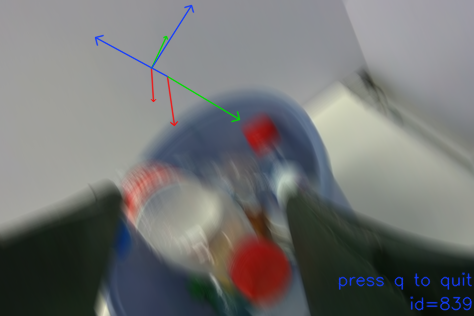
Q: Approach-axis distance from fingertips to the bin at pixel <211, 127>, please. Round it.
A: 16 cm ahead.
